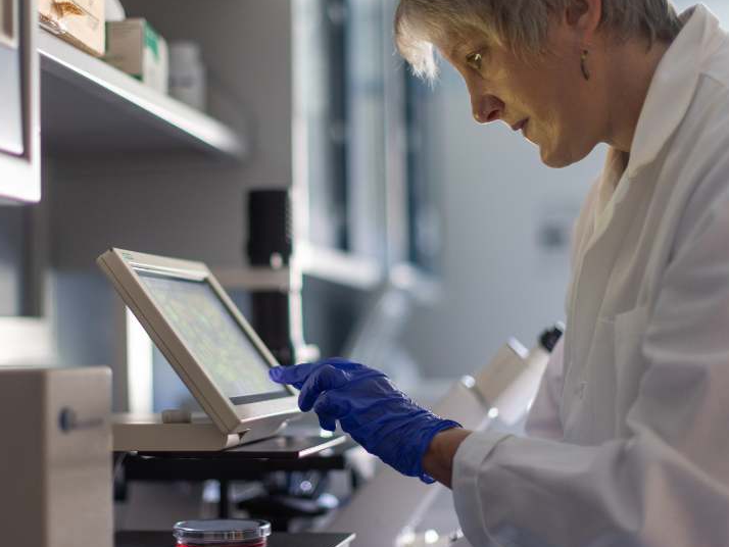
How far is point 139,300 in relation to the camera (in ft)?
3.75

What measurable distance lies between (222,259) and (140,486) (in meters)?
0.46

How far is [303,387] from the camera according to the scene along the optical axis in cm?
126

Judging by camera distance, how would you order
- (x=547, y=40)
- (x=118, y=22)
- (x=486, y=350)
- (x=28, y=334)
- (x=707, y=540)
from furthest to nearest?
(x=486, y=350) > (x=28, y=334) > (x=118, y=22) > (x=547, y=40) > (x=707, y=540)

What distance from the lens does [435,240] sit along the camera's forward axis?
5.21m

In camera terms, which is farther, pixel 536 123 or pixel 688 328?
pixel 536 123

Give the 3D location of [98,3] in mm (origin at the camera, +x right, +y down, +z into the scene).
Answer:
(-367, -373, 1391)

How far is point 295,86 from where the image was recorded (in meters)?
2.02

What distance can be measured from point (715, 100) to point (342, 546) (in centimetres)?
68

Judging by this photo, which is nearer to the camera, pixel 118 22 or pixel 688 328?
pixel 688 328

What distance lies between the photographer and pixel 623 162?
56.8 inches

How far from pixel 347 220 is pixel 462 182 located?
7.15 feet

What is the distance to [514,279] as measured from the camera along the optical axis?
527cm

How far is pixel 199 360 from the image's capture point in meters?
1.15

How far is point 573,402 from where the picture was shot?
1.28 metres

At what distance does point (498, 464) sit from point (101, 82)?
2.43 ft

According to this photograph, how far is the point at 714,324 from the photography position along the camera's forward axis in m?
0.98

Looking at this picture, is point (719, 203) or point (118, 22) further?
point (118, 22)

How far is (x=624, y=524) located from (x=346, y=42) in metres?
2.57

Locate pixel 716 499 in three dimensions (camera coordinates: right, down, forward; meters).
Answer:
(0.33, 0.21, 0.96)

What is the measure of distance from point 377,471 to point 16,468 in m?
0.91

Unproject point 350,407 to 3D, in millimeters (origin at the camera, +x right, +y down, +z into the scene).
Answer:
(-16, 159, 1205)

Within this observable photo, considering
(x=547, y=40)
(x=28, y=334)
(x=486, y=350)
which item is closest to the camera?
(x=547, y=40)
